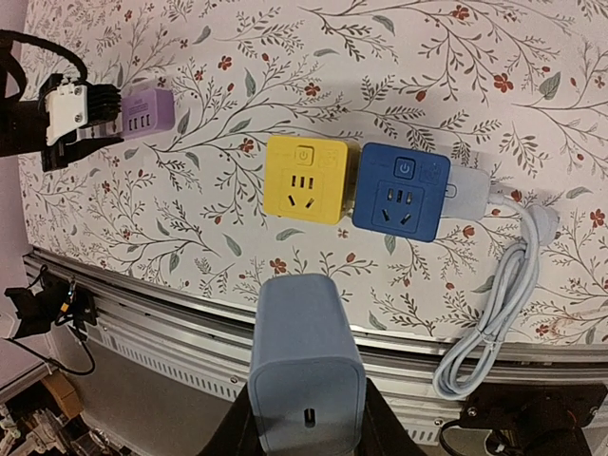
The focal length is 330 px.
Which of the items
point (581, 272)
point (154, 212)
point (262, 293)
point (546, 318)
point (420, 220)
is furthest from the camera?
point (154, 212)

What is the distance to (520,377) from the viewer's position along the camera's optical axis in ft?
0.941

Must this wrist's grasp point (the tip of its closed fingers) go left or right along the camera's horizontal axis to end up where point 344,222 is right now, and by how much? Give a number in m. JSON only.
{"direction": "right", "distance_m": 0.036}

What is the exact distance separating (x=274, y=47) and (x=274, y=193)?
0.545 feet

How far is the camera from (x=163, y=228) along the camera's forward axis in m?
0.389

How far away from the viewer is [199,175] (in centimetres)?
35.3

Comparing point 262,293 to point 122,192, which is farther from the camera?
point 122,192

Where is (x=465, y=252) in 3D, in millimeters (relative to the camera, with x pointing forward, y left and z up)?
(282, -152, -25)

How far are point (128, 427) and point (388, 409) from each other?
792 millimetres

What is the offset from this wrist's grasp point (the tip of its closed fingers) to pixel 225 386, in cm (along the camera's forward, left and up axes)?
(32.8, 11.7, -17.8)

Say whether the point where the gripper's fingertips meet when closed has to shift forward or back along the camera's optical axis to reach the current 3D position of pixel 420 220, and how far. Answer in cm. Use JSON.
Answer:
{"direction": "forward", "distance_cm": 11.2}

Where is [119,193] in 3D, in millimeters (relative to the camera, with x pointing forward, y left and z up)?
(404, 262, 46)

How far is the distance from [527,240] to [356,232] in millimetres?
164

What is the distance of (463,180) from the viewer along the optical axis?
245 millimetres

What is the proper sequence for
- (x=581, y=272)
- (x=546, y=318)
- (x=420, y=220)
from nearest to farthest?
(x=420, y=220)
(x=581, y=272)
(x=546, y=318)

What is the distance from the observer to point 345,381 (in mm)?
69

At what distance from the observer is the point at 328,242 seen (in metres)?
0.323

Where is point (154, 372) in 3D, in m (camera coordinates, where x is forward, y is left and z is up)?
(0.472, 0.256, -0.249)

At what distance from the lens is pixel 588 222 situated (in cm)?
23.3

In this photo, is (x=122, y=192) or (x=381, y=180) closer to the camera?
(x=381, y=180)

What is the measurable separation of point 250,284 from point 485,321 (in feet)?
0.836

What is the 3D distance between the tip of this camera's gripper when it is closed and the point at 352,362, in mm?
35

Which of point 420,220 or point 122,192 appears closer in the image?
point 420,220

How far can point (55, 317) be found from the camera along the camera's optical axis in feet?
1.504

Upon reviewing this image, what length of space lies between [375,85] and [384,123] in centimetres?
3.6

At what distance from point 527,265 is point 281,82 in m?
0.286

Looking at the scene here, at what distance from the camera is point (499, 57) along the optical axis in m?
0.230
